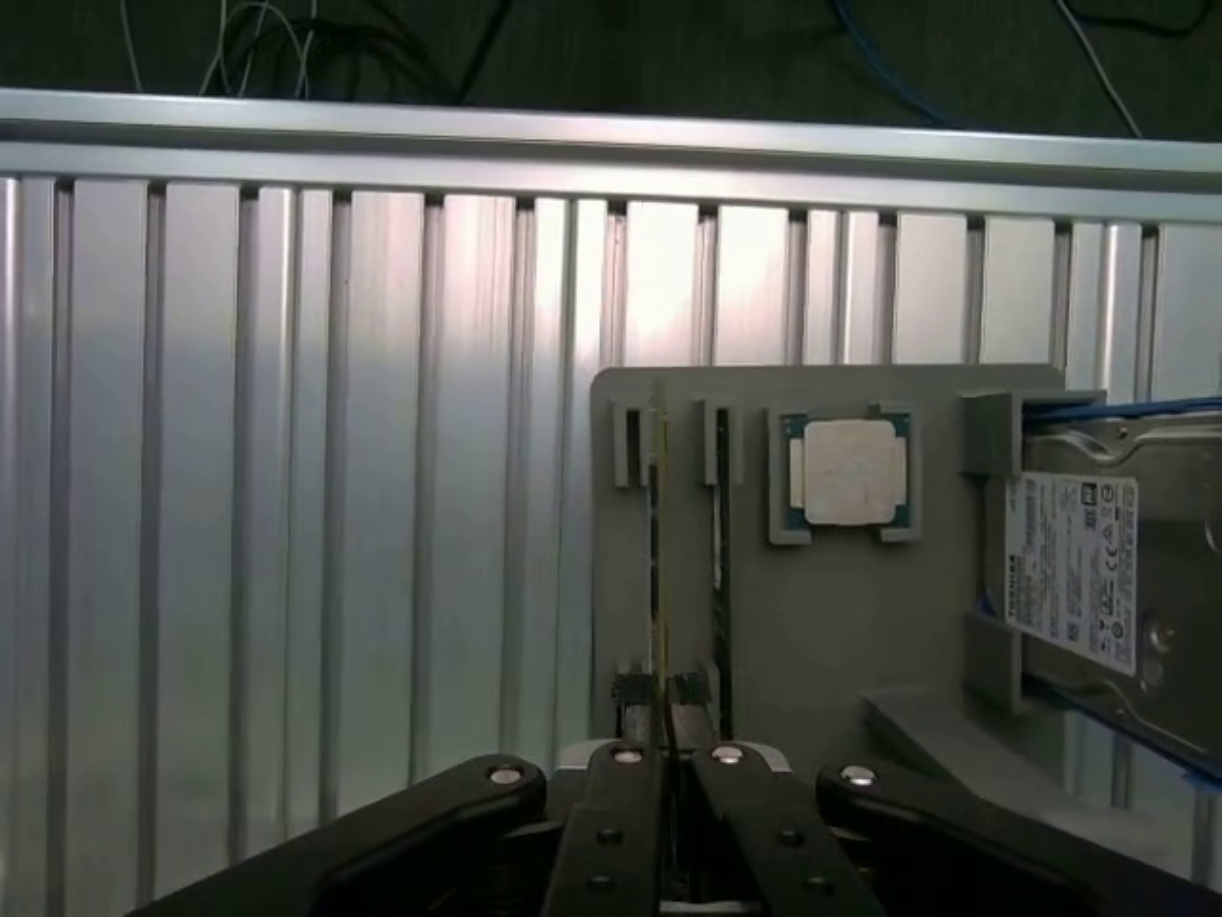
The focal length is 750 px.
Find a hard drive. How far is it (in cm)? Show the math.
Location: (1127, 574)
Edge pixels: (1103, 405), (1103, 723)
Apparent size = 723 - 405 = 318 px
True size ≈ 10.7 cm
Distance = focal length * true size / apparent size = 750 * 10.7 / 318 = 25.2 cm
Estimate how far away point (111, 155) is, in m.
0.323
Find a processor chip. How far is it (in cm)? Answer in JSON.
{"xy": [852, 470], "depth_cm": 31.0}
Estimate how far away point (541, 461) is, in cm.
32.9
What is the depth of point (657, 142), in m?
0.326
